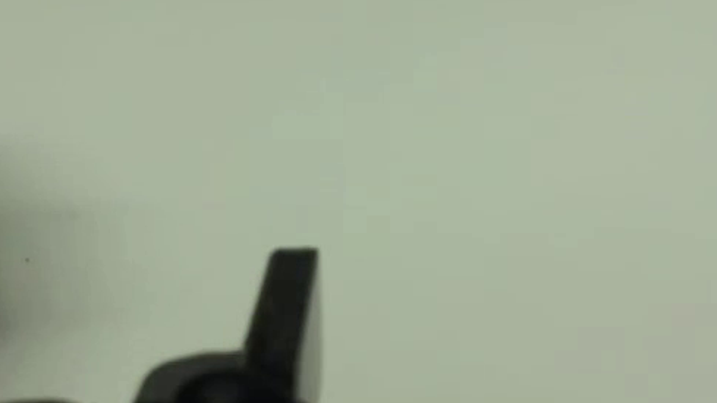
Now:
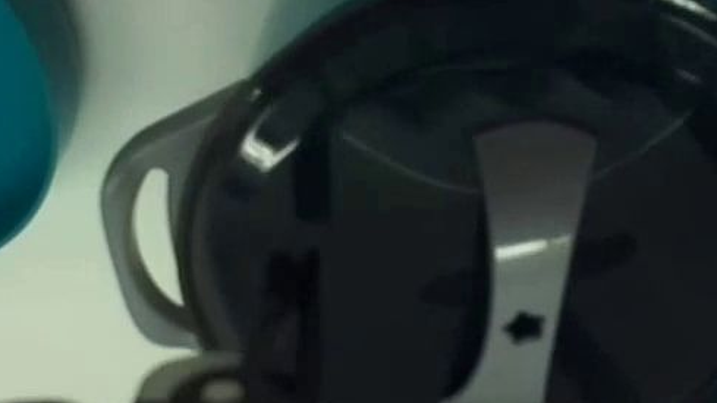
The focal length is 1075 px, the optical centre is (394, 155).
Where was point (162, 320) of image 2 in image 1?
out of view
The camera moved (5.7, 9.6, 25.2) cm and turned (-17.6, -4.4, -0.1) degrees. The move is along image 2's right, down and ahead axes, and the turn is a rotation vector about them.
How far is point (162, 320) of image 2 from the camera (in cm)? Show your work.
Match in image 1: out of view, so can't triangulate
Depth ≈ 20.2 cm
